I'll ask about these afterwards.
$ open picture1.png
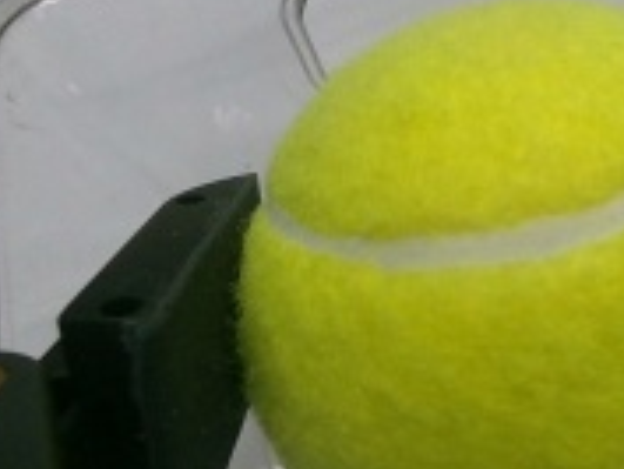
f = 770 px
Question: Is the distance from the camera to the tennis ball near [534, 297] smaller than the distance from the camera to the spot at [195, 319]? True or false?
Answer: True.

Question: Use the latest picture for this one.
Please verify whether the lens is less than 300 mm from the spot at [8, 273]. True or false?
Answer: True.

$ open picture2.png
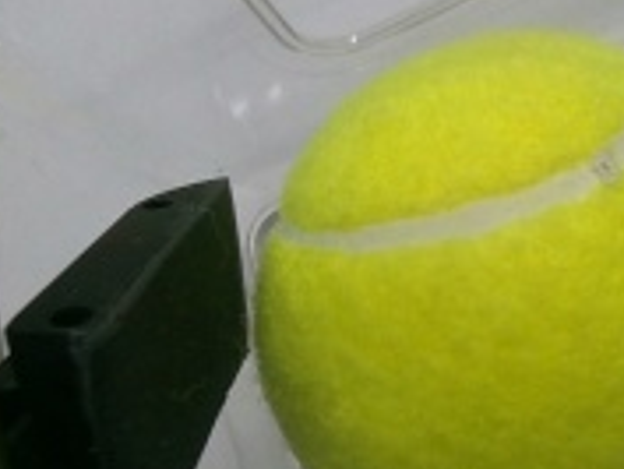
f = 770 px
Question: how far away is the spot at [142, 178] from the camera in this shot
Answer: 185 mm from the camera.

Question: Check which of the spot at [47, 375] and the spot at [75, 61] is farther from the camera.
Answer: The spot at [75, 61] is further away.

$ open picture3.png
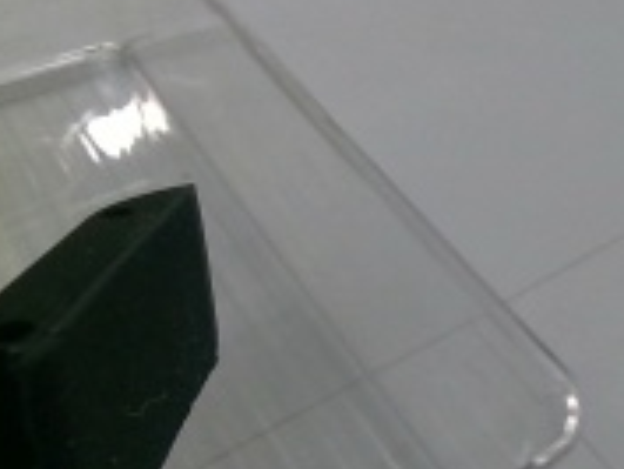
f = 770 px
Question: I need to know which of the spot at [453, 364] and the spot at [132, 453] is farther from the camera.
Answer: The spot at [453, 364] is the more distant one.

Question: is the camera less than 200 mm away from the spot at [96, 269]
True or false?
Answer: True.

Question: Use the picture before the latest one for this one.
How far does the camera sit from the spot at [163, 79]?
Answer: Roughly 192 mm.

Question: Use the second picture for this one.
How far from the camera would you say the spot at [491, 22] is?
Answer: Looks like 150 mm.

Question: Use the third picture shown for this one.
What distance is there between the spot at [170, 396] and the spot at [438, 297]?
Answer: Somewhere around 67 mm.

